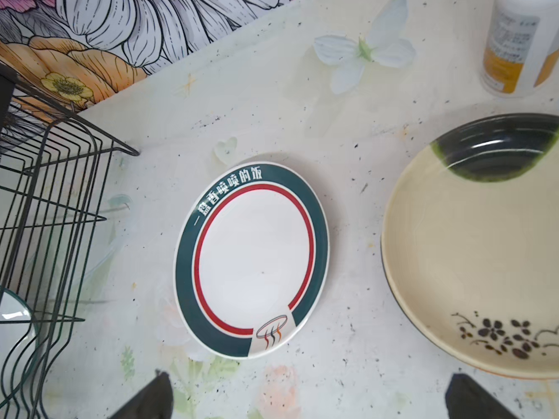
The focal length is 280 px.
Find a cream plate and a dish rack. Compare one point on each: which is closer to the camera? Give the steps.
Cream plate: at (534, 238), depth: about 18.4 cm
Dish rack: at (6, 149), depth: about 58.2 cm
Depths: 18.4 < 58.2
Closer to the camera: cream plate
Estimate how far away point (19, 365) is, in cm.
37.2
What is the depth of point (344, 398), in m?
0.228
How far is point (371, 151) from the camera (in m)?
0.267
